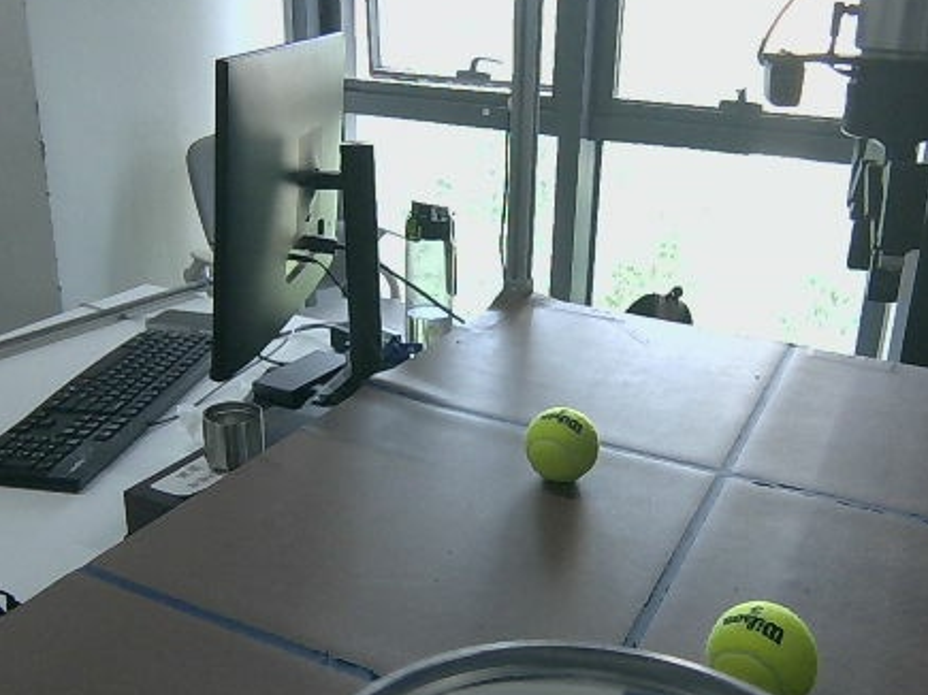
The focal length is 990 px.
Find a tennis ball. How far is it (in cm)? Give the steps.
Position in the image: (762, 647)
Edges: (715, 622), (816, 667)
Apparent size = sqrt((816 - 715)^2 + (667 - 622)^2) = 111 px
True size: about 6.5 cm
Distance = focal length * true size / apparent size = 990 * 6.5 / 111 = 58.0 cm
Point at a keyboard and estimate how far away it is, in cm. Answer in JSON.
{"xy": [105, 408], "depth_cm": 120.4}
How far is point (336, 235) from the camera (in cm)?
135.0
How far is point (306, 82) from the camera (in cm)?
115.2
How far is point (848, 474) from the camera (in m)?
0.939
